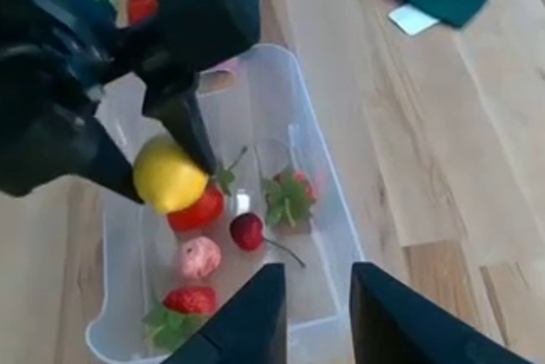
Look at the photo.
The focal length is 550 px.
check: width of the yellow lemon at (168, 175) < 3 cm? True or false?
False

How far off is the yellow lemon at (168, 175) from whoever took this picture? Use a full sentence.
From the lens, the yellow lemon at (168, 175) is about 29.8 cm away.

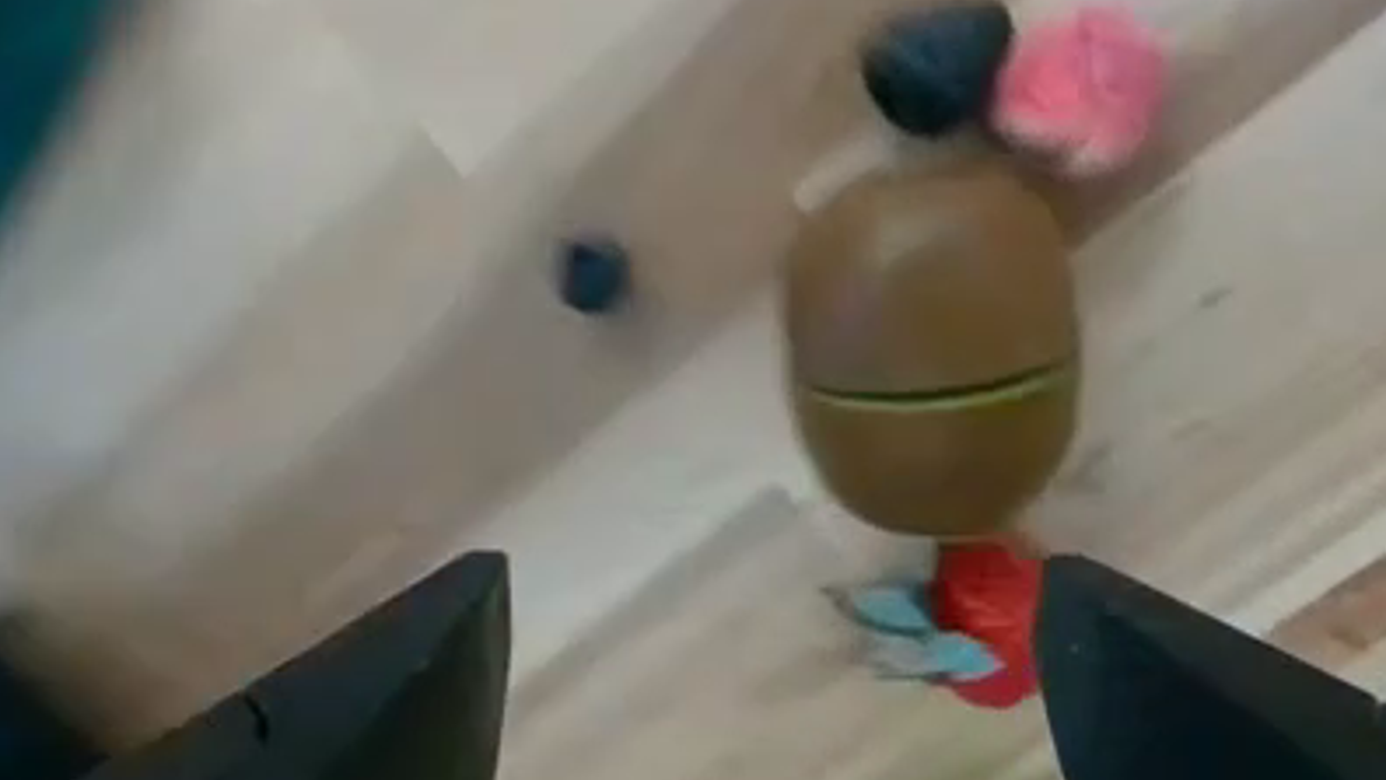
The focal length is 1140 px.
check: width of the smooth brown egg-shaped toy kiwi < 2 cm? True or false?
False

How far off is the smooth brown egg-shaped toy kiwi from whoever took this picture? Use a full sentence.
From the lens, the smooth brown egg-shaped toy kiwi is about 18.4 cm away.

